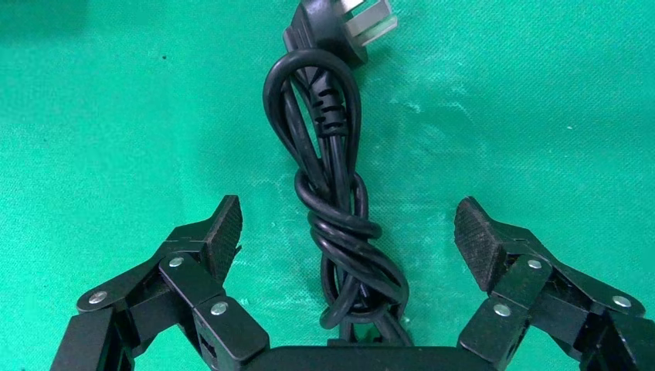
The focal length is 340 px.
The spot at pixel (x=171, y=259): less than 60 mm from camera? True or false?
False
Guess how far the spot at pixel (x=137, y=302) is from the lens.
~97 mm
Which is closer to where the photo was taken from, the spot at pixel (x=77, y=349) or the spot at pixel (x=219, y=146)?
The spot at pixel (x=77, y=349)
